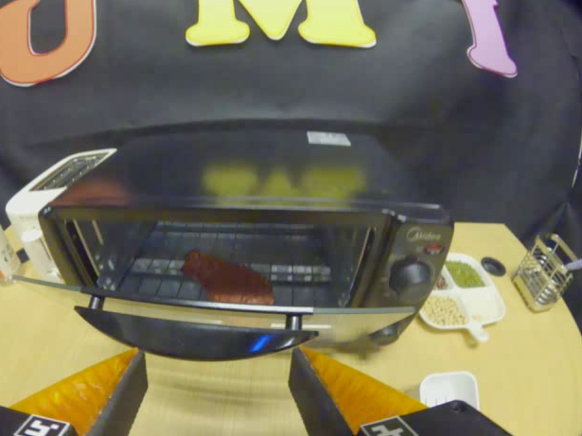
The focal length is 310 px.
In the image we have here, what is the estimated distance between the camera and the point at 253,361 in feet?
0.952

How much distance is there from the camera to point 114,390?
8.5 centimetres

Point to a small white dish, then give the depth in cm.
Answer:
(449, 385), 22.8 cm

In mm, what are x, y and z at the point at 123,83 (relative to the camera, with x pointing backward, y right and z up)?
(-466, -301, 307)

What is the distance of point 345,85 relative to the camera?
1.728 ft

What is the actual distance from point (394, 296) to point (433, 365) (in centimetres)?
15.2

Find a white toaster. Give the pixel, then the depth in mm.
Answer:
(54, 180), 336 mm

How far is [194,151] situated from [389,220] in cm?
21.4

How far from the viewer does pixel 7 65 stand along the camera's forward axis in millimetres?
355

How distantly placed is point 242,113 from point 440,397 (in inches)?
22.73

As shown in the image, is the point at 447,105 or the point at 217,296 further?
the point at 447,105

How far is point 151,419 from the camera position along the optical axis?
203mm

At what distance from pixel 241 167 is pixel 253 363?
0.749 feet

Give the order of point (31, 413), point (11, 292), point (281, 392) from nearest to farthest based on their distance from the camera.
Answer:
point (31, 413)
point (281, 392)
point (11, 292)

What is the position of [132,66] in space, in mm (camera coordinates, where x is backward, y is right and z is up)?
(-454, -279, 342)

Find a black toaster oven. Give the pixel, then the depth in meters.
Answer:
(404, 246), 0.213 meters

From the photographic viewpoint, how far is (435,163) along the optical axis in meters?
0.626

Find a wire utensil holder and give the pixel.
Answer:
(541, 270)

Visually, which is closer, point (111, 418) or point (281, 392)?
point (111, 418)

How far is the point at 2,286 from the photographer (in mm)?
320

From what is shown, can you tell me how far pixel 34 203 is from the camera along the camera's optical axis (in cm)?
27.0
